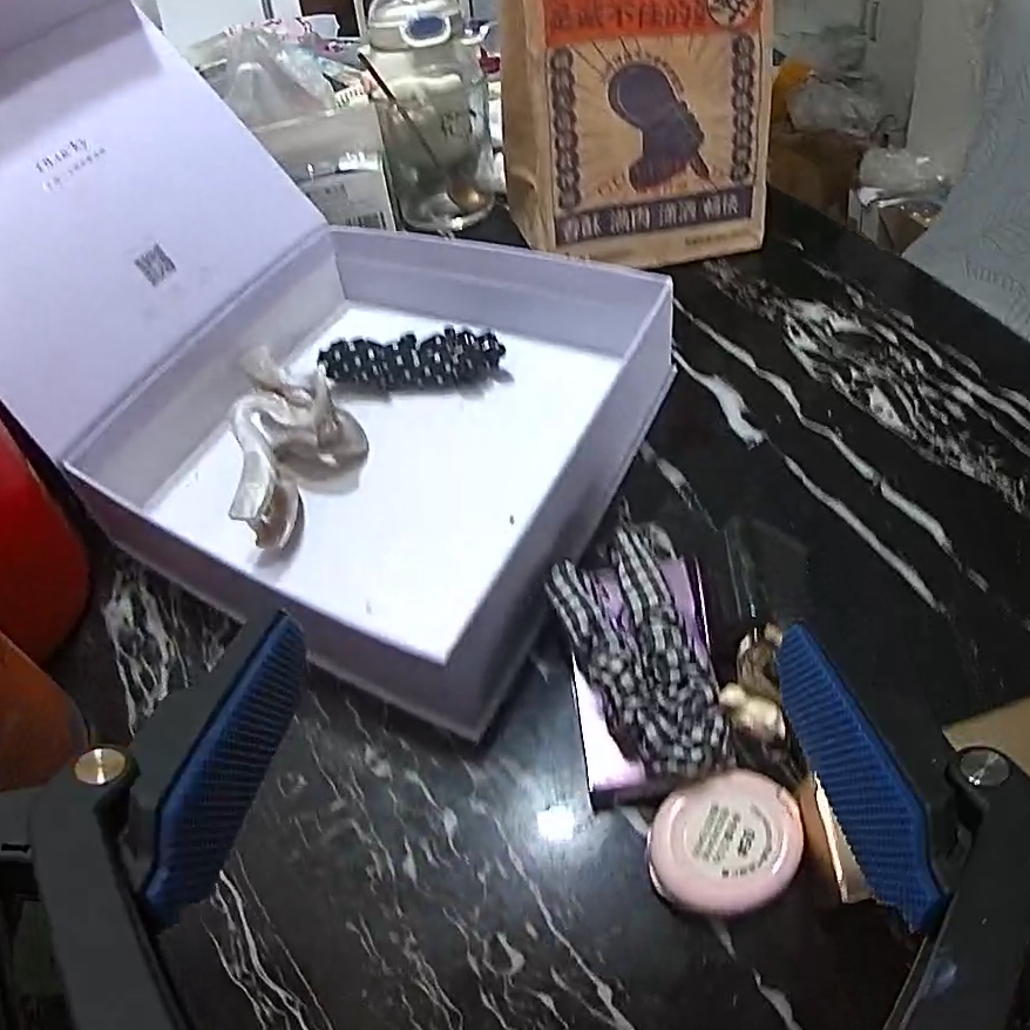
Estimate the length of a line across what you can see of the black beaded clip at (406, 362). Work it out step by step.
Actual size ≈ 9.8 cm
Edge pixels: (324, 371), (504, 352)
Size in the image = sqrt((504 - 324)^2 + (371 - 352)^2) = 181 px
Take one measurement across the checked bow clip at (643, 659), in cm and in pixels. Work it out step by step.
Actual size ≈ 3.4 cm
Edge pixels: (591, 685), (688, 638)
Size in the image = sqrt((688 - 591)^2 + (685 - 638)^2) = 108 px
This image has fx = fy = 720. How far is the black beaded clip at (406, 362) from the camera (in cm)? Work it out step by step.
Distance = focal length * actual size / size in the image = 720 * 9.8 / 181 = 39.0 cm
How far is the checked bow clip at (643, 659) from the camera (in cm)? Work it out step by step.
Distance = focal length * actual size / size in the image = 720 * 3.4 / 108 = 22.7 cm
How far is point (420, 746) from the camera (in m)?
0.245
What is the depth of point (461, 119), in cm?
52.8
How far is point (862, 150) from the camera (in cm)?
167.3
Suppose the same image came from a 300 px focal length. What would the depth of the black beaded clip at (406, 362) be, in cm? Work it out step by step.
Distance = focal length * actual size / size in the image = 300 * 9.8 / 181 = 16.2 cm
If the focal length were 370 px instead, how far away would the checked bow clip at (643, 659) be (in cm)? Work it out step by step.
Distance = focal length * actual size / size in the image = 370 * 3.4 / 108 = 11.6 cm
